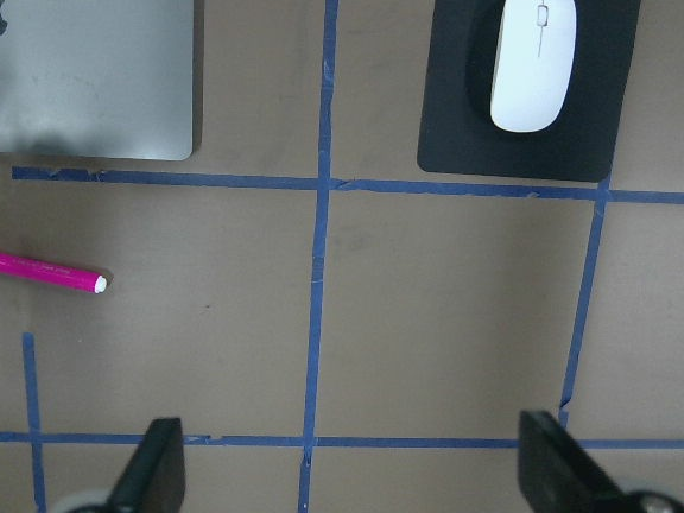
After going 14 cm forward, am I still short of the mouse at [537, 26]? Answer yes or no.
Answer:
yes
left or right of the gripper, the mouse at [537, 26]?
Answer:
right
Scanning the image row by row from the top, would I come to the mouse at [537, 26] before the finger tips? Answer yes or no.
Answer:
yes
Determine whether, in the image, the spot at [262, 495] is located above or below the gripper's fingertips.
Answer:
below
